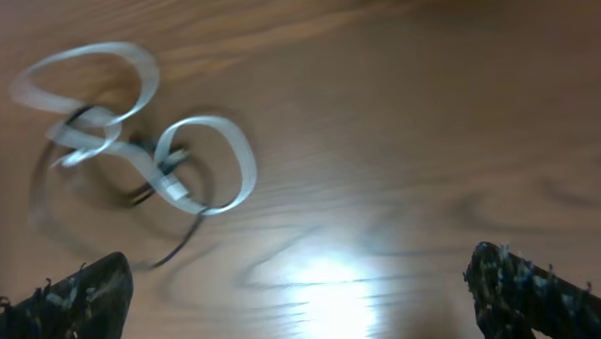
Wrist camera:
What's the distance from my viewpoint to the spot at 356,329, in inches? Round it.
Approximately 14 inches.

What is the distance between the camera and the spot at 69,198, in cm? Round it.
Its depth is about 39 centimeters.

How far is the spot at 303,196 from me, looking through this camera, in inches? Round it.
The depth is 14 inches.

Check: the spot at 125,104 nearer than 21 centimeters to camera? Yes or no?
no

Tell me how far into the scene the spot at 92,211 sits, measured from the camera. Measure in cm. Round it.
The camera is 38 centimeters from the spot at 92,211.

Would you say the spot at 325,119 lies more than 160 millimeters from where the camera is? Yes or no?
yes

